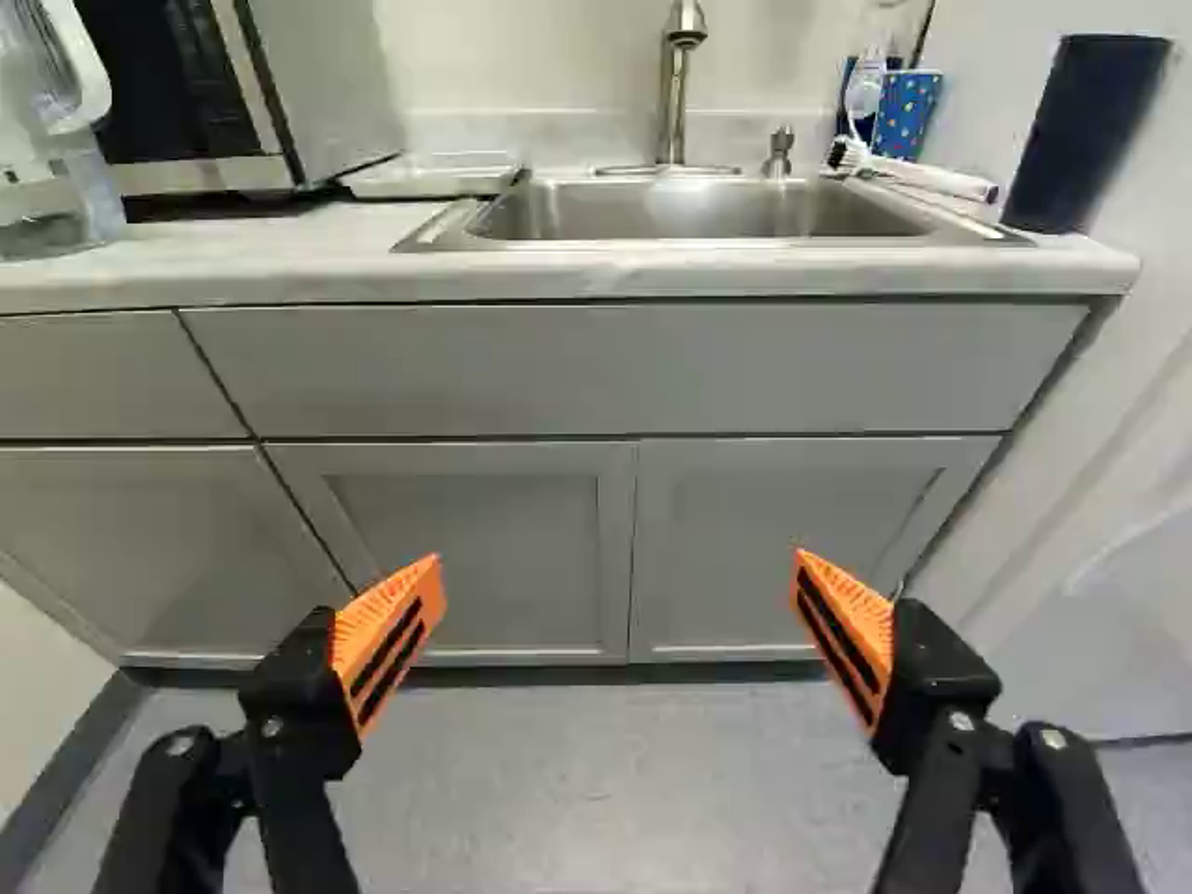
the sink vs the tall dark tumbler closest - The tall dark tumbler
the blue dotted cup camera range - 68 centimeters
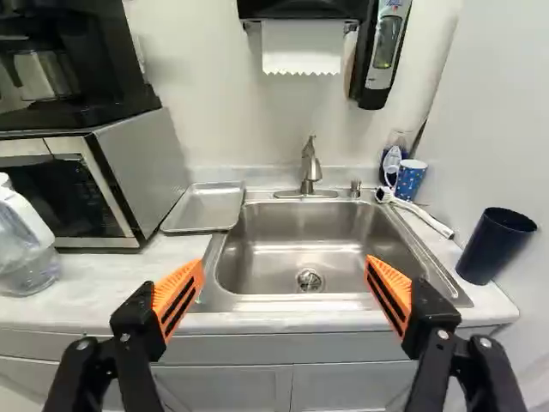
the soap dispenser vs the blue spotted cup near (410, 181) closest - The soap dispenser
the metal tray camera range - 77 centimeters
